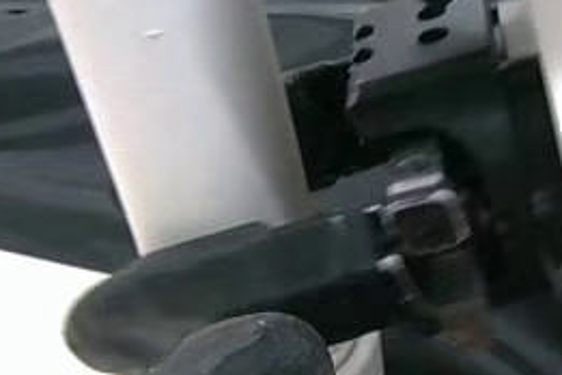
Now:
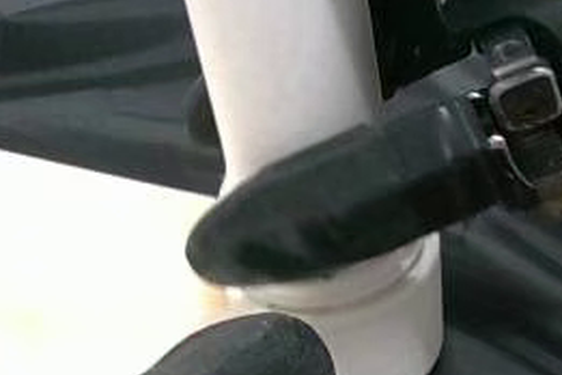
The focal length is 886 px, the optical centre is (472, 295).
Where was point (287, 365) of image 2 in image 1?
on the gripper
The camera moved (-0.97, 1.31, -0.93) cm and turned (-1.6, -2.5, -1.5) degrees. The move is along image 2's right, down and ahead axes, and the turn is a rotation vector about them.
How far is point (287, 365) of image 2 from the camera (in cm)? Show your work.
In image 1: it moves with the camera, so can't triangulate
Depth by eye ≈ 9.0 cm
